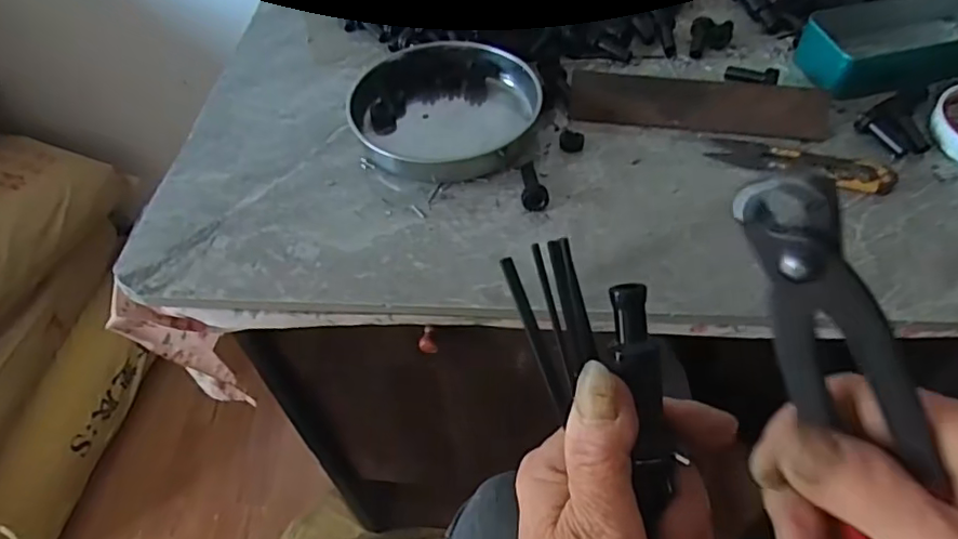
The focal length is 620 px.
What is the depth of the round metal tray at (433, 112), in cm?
46.9
